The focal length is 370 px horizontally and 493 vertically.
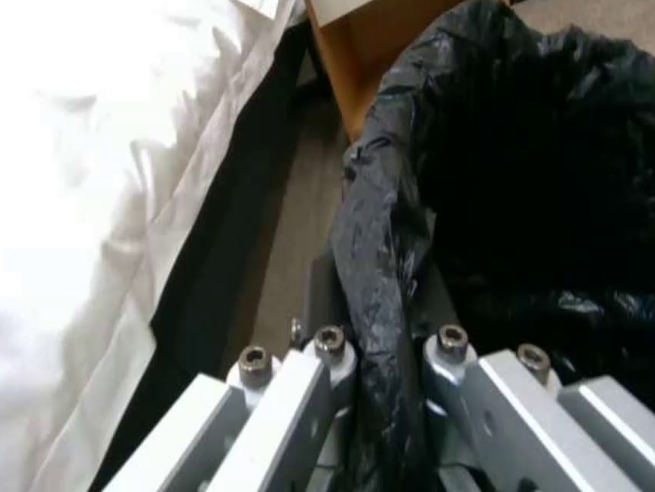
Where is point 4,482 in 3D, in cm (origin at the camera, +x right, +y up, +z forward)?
(-19.9, -10.9, 22.5)

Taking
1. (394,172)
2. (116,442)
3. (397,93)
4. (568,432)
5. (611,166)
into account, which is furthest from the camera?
(116,442)

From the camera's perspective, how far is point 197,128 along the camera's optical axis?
0.467m

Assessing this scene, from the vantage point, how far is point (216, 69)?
0.512 m

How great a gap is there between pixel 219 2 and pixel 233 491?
0.569m

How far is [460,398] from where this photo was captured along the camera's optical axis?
0.086m

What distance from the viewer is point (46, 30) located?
0.340 m

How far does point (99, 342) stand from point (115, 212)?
0.292 ft

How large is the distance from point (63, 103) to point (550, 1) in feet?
3.936

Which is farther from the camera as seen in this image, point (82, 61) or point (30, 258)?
point (82, 61)

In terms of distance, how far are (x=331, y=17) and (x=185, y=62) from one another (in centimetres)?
45.2

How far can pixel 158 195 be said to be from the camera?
0.391 m

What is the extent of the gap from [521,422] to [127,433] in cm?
36.8

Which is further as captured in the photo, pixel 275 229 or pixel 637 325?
pixel 275 229

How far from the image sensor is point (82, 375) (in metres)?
0.279

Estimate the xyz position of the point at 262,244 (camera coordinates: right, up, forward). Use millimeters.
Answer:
(-167, 4, 955)

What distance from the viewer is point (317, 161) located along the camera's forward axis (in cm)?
107.7

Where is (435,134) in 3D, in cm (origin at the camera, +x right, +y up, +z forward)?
(4.4, 3.4, 15.2)

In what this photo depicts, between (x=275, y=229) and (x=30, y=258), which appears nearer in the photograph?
(x=30, y=258)

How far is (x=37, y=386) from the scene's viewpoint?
0.248 meters

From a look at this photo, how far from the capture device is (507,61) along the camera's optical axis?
15.4 cm

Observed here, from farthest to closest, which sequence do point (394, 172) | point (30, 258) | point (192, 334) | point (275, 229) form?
point (275, 229) > point (192, 334) > point (30, 258) > point (394, 172)

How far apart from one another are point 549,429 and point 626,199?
17.3 cm
